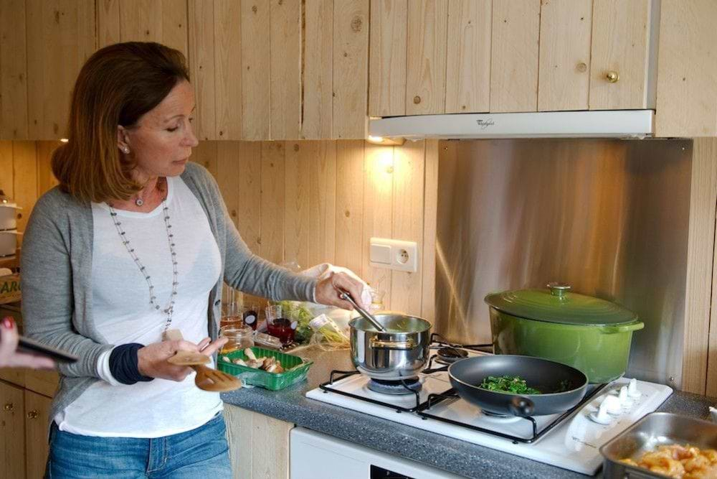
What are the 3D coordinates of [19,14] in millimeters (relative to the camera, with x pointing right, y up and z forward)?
(-1177, 780, 2602)

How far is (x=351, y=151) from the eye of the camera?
2.27 meters

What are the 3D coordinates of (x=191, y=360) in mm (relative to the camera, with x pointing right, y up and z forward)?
(-295, -214, 1324)

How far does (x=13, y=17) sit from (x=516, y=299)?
79.5 inches

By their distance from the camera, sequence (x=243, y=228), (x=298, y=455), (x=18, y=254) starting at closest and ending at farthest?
(x=298, y=455) < (x=243, y=228) < (x=18, y=254)

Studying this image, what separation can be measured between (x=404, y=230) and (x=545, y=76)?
75 cm

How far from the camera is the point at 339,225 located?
2330mm

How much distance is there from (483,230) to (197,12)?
1012 millimetres

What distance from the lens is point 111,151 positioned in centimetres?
149

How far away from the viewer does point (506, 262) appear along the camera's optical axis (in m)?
1.98

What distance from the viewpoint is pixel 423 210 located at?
6.97 ft

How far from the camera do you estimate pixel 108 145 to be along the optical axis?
58.7 inches

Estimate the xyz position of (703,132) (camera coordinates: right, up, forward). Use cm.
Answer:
(64, 20, 139)

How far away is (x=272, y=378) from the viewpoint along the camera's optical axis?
1728 mm

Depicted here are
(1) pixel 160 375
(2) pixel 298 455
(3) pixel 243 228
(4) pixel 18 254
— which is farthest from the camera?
(4) pixel 18 254

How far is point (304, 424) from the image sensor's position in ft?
5.32

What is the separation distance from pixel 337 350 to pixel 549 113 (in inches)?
36.0

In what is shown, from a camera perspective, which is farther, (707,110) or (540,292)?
(540,292)

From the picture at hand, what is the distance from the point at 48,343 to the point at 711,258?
1426 mm

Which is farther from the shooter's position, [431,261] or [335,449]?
[431,261]

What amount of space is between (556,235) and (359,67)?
65 cm

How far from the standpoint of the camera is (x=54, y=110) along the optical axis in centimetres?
250
